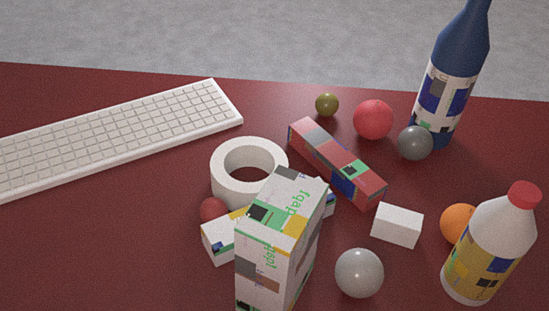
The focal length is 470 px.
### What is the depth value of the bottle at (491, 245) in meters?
0.518 m

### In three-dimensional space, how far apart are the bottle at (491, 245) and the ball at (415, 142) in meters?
0.253 m

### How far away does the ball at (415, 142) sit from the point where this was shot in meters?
0.741 m

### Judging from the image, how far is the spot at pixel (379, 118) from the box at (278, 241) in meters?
0.383 m

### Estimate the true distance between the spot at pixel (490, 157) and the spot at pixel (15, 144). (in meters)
0.775 m

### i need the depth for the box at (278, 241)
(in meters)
0.451 m

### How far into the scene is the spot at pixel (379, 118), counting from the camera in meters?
0.766 m

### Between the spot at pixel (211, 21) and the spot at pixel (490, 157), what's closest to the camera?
the spot at pixel (490, 157)

